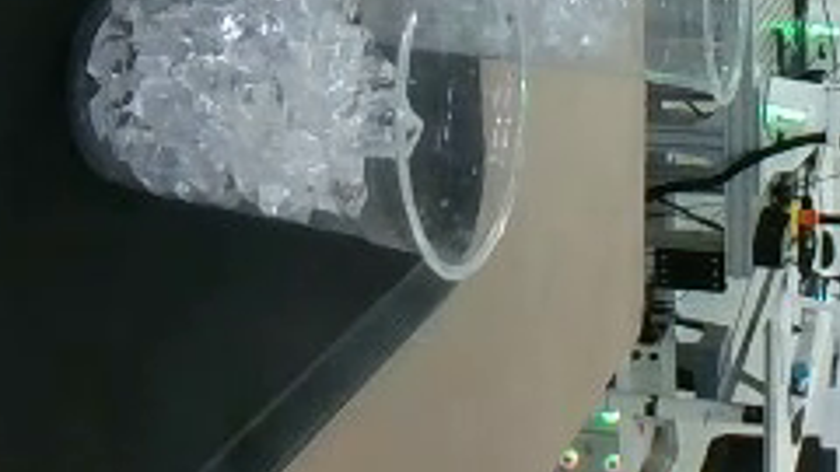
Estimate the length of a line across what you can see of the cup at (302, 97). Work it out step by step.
Actual span ≈ 12.7 cm
Edge pixels: (71, 97), (523, 97)
Span in the image = 523 - 71 = 452 px
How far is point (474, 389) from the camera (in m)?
0.645
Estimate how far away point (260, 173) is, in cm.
30.4
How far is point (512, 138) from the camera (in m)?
0.365
